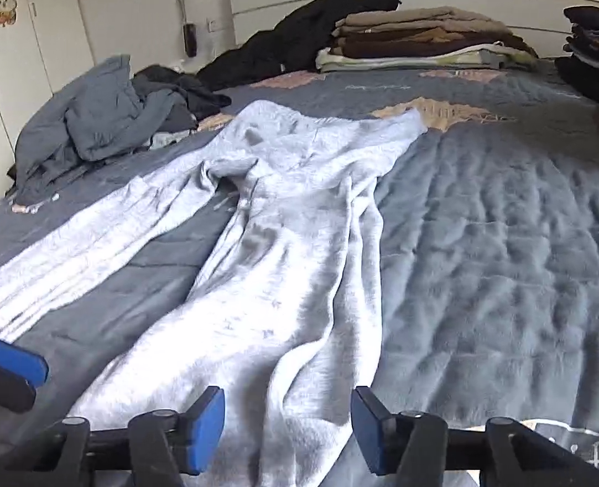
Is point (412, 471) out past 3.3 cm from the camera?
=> Yes.
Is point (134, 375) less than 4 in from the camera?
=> No.
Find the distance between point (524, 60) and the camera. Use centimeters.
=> 114.9 cm.
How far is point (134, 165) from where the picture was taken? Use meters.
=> 0.702 m.
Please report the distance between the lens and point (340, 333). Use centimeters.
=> 21.5 cm.
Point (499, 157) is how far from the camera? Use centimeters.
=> 47.6 cm.
